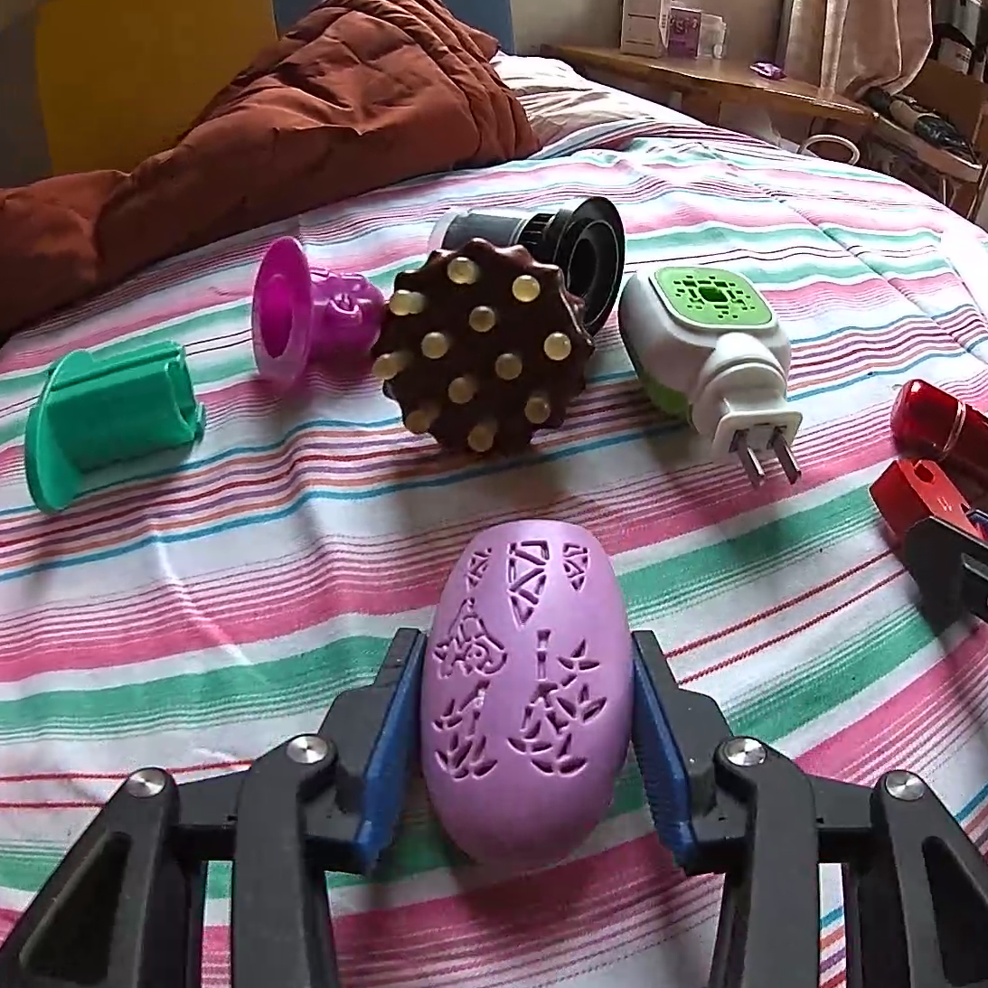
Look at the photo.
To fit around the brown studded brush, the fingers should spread 6.0 cm.
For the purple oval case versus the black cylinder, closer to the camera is the purple oval case.
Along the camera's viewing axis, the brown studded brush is 14.7 cm out.
